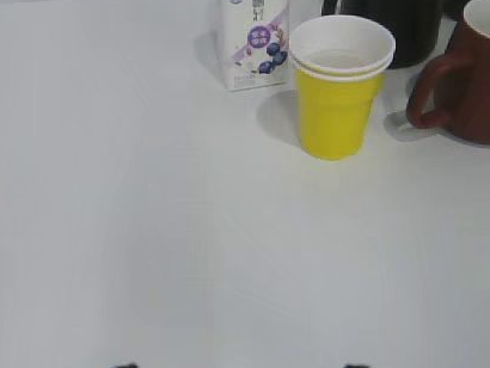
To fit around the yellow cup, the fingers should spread 5.7cm.
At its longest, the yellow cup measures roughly 10.3cm.
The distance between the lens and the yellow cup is 39.0cm.
